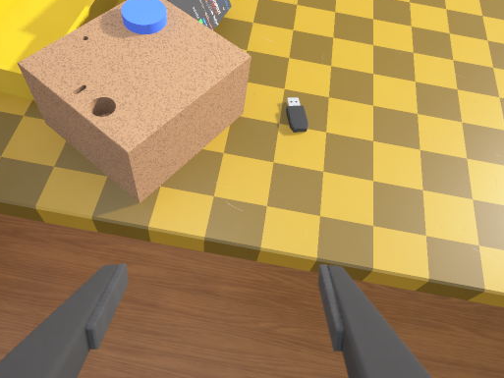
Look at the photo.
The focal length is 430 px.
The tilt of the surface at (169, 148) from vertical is 0 degrees.
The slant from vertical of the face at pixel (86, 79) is 90 degrees.
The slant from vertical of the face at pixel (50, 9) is 90 degrees.
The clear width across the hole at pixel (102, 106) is 1.9cm.
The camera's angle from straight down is 31 degrees.
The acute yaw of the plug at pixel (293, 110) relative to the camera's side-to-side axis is 82 degrees.
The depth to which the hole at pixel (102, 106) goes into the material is 1.9cm.
